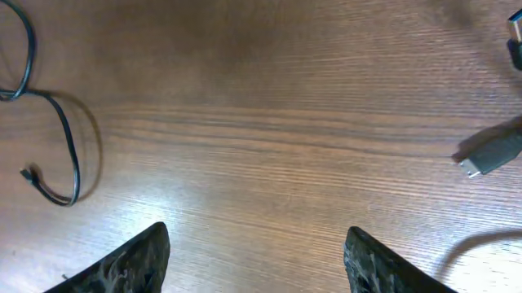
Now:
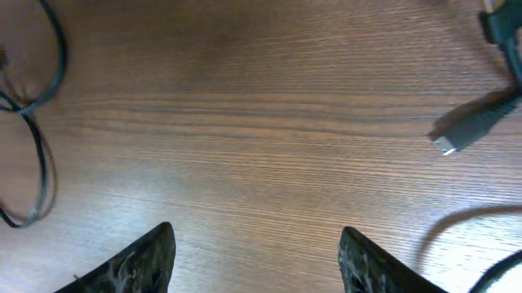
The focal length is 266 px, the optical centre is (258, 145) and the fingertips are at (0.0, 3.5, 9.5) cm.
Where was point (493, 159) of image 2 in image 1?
[520, 183]
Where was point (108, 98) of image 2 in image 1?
[134, 108]
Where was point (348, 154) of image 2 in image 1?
[369, 172]
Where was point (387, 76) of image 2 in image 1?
[411, 97]
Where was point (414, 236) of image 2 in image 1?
[435, 258]
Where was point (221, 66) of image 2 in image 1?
[245, 81]
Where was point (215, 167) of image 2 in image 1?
[235, 179]
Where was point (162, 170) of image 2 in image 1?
[184, 179]
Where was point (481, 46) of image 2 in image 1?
[508, 70]
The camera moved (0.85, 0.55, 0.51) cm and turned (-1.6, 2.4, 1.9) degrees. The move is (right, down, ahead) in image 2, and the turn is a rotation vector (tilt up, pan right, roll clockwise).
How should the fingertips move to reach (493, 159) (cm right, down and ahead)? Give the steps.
Match in image 1: (520, 183)
Lens distortion: small
With the camera's turn undone = (520, 183) rotated by (1.6, -2.4, -1.9) degrees = (499, 166)
Parallax in y = 166 - 159 = 7 px, too small to triangulate
Depth ~ 16.6 cm
Right of the camera ~ 14.9 cm
Down from the camera ~ 0.9 cm
From the fingertips = (right, down, depth) - fingertips = (14.9, 0.9, 16.6) - (0.0, 3.5, 9.5) = (14.9, -2.6, 7.1) cm
Between the fingers? no
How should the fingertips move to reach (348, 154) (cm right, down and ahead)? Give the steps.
Match in image 1: (369, 172)
Lens distortion: small
With the camera's turn undone = (369, 172) rotated by (1.6, -2.4, -1.9) degrees = (357, 161)
Parallax in x = 357 - 348 = 9 px, too small to triangulate
Depth ~ 19.6 cm
Right of the camera = (x - centre x) * depth / focal length = (348 - 258) * 19.6 / 266 = 6.6 cm
Down from the camera = (y - centre y) * depth / focal length = (154 - 145) * 19.6 / 266 = 0.7 cm
From the fingertips = (right, down, depth) - fingertips = (6.6, 0.7, 19.6) - (0.0, 3.5, 9.5) = (6.6, -2.8, 10.1) cm
Between the fingers? no
